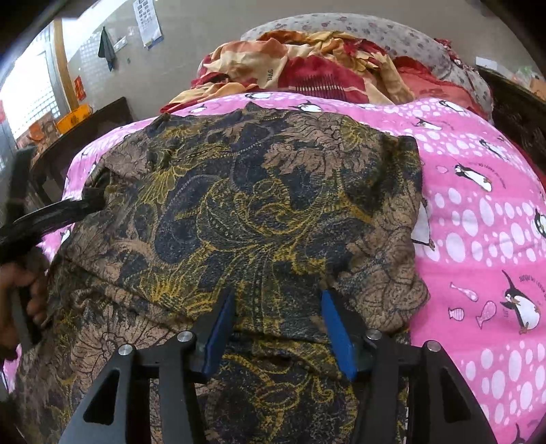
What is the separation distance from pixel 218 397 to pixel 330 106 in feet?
1.196

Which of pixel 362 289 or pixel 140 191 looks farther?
pixel 140 191

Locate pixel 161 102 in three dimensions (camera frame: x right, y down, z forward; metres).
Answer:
(-0.820, -0.996, 1.110)

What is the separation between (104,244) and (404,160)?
0.288 meters

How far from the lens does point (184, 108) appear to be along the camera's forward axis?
1.136 feet

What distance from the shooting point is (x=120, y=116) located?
1102mm

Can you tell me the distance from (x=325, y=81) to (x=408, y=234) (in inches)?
23.07

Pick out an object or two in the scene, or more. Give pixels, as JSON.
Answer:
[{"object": "grey floral pillow", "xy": [392, 30]}, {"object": "pink penguin-print blanket", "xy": [478, 239]}]

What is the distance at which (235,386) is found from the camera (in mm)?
90

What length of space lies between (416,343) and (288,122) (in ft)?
0.755

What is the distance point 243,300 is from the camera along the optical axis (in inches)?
4.57

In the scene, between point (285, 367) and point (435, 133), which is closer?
point (285, 367)

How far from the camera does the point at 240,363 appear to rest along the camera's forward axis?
0.098 meters

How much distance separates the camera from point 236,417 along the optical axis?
78 mm

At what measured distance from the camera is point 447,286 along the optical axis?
0.106m

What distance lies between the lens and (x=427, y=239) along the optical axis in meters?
0.129

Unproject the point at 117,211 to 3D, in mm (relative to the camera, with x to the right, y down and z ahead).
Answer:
(-179, -33, 189)

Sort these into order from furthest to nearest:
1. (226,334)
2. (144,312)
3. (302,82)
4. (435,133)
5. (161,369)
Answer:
(302,82), (435,133), (144,312), (226,334), (161,369)
